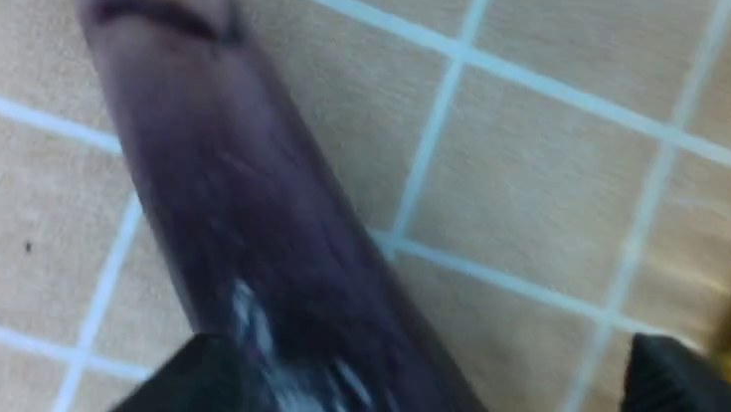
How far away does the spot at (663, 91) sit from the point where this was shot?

19.5 cm

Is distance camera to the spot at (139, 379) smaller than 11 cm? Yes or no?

No

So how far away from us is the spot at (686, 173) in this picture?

19.9 cm

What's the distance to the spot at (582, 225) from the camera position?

19.6 cm

